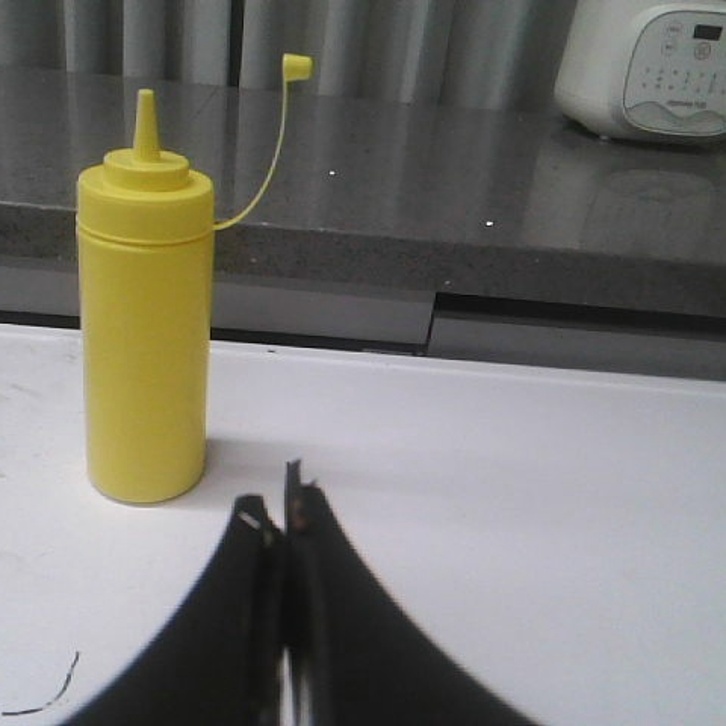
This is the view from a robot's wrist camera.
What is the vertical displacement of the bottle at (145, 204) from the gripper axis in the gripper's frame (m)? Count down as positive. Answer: -0.017
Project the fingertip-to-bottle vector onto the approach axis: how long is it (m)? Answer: 0.211
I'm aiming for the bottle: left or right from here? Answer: left
